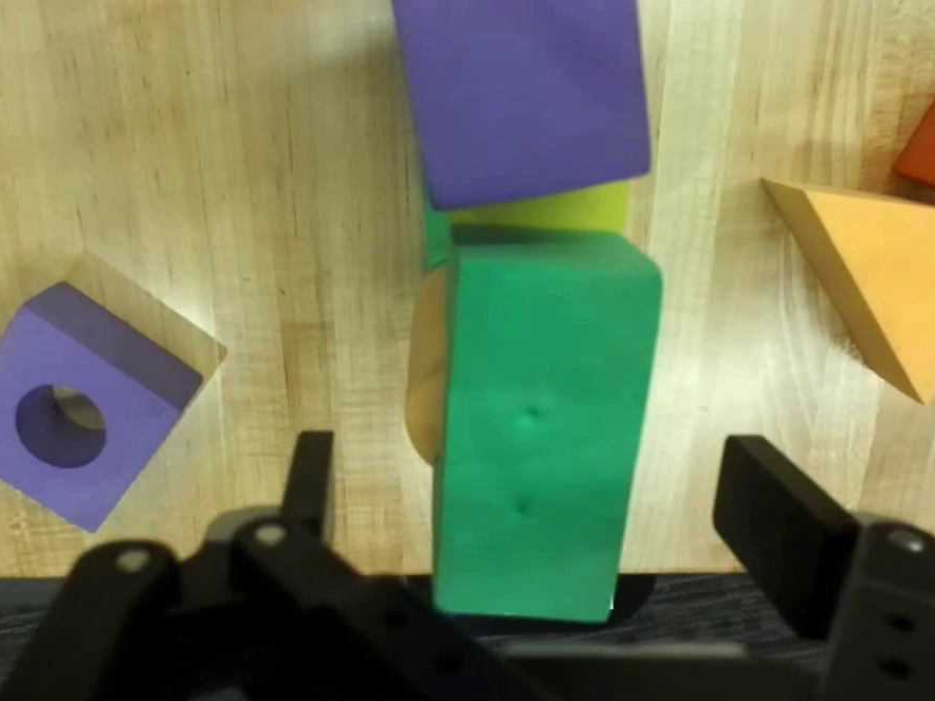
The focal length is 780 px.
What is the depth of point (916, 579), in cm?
10.7
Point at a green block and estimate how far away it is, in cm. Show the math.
Position in the image: (552, 294)
Edge pixels: (444, 416), (640, 431)
Apparent span = √((640 - 444)² + (431 - 416)²) = 197 px
Actual span ≈ 3.6 cm
Distance = focal length · actual span / apparent span = 780 · 3.6 / 197 = 14.3 cm
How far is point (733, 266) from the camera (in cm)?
32.3
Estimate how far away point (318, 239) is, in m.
0.33
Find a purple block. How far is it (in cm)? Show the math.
Position in the image: (69, 345)
Edge pixels: (17, 489), (125, 323)
Apparent span = √((125 - 17)² + (489 - 323)²) = 198 px
Actual span ≈ 8.5 cm
Distance = focal length · actual span / apparent span = 780 · 8.5 / 198 = 33.5 cm
